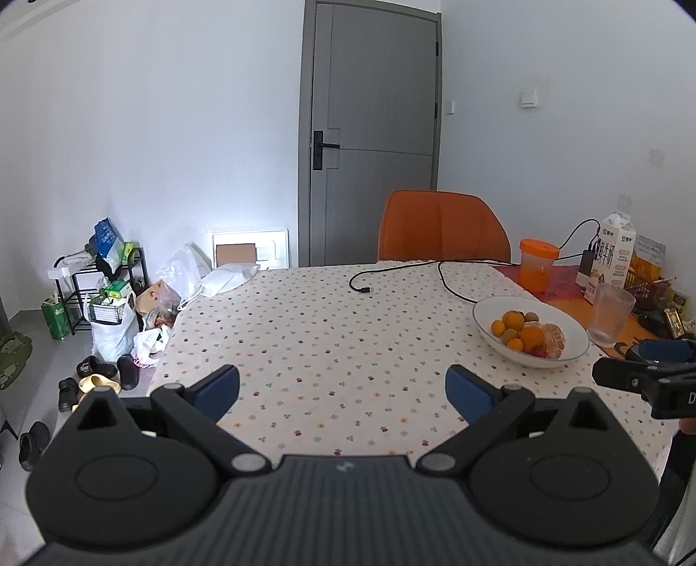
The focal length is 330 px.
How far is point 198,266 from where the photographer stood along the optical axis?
66.08 inches

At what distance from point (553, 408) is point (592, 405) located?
0.013 m

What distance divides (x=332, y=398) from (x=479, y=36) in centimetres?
190.1

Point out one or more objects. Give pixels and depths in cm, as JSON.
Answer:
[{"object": "table", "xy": [331, 331], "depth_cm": 50.1}, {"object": "grey door", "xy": [374, 131], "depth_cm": 178.8}]

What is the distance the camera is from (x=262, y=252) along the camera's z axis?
1924 millimetres

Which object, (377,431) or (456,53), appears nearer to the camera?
(377,431)

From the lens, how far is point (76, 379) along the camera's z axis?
4.189 feet

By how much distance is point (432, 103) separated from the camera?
1.779 meters

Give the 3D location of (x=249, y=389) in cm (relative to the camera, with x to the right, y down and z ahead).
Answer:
(-11.6, 11.9, 36.9)

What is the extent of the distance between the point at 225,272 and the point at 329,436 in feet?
1.422

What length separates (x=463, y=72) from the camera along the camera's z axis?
148.0cm

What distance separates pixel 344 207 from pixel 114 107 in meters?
1.630

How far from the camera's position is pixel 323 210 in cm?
191.9

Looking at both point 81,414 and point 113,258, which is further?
point 113,258

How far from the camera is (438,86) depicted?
1735 mm

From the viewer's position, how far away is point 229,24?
1.329 metres

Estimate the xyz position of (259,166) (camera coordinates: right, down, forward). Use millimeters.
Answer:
(-502, -728, 1742)

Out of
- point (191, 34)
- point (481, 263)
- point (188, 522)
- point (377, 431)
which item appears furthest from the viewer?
point (191, 34)
